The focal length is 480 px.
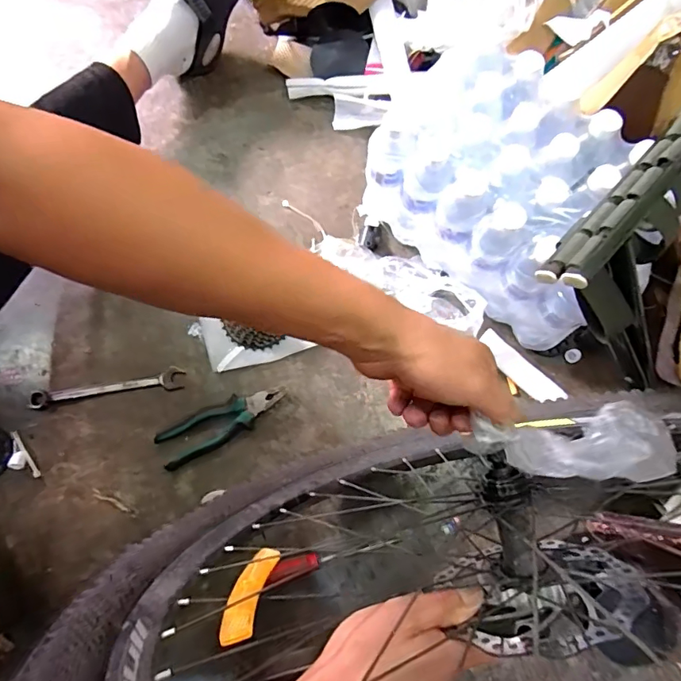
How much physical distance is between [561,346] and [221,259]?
62.0cm

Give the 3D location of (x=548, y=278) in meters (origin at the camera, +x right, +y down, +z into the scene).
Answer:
(0.206, -0.061, 0.473)

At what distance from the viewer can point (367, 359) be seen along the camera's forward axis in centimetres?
33.0

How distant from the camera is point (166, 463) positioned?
0.681 m

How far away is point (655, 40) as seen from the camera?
54.1 cm

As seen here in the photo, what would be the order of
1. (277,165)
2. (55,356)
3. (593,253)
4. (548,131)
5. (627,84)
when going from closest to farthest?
(593,253) → (627,84) → (548,131) → (55,356) → (277,165)

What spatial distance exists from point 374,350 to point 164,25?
676 mm

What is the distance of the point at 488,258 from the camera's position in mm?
611

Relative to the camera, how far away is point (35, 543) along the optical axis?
25.36 inches

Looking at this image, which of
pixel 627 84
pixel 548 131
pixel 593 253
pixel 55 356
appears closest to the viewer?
pixel 593 253

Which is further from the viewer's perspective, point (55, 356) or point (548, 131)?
point (55, 356)

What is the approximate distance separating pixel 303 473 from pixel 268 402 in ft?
0.445

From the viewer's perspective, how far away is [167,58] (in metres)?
0.757

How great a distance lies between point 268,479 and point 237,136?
0.570 m

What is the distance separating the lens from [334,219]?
31.15 inches

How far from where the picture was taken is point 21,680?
25.1 cm

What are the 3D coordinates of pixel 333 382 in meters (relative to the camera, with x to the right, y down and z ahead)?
(-0.010, 0.062, 0.713)

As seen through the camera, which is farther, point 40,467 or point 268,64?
point 268,64

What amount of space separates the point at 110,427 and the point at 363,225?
1.614 ft

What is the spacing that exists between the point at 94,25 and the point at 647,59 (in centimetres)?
88.3

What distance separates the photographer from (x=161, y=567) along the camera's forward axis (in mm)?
396

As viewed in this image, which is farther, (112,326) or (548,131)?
(112,326)

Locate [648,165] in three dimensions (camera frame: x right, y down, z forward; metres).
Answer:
(0.319, -0.182, 0.495)
